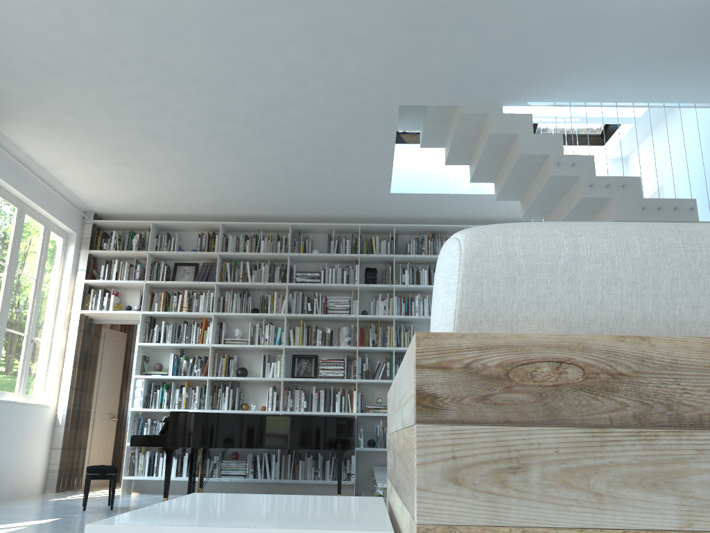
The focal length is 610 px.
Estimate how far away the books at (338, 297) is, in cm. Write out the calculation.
Endpoints: (326, 298), (351, 298)
True size ≈ 29.2 cm
Size in pixels = 351 − 326 = 25 px
Depth = focal length × true size / size in pixels = 610 × 29.2 / 25 = 712.5 cm
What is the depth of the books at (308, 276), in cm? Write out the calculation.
Endpoints: (296, 276), (320, 276)
True size ≈ 29.2 cm
Size in pixels = 320 − 296 = 24 px
Depth = focal length × true size / size in pixels = 610 × 29.2 / 24 = 742.2 cm
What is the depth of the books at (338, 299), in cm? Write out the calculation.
Endpoints: (326, 298), (350, 299)
True size ≈ 29.2 cm
Size in pixels = √((350 − 326)² + (299 − 298)²) = 24 px
Depth = focal length × true size / size in pixels = 610 × 29.2 / 24 = 742.2 cm
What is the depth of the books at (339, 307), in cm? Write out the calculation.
Endpoints: (326, 307), (350, 307)
True size ≈ 28.9 cm
Size in pixels = 350 − 326 = 24 px
Depth = focal length × true size / size in pixels = 610 × 28.9 / 24 = 734.5 cm
